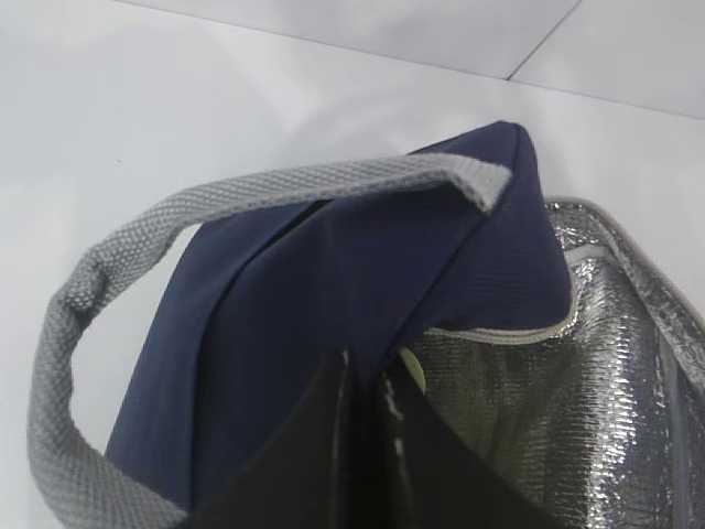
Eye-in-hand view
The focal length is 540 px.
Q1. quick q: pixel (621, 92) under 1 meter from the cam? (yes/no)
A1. yes

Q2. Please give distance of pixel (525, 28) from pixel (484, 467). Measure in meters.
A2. 0.453 meters

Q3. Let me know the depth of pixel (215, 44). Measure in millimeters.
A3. 434 millimeters

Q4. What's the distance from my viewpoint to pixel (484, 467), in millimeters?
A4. 75 millimeters

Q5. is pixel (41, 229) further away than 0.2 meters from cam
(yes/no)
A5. yes

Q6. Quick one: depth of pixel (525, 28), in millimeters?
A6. 454 millimeters

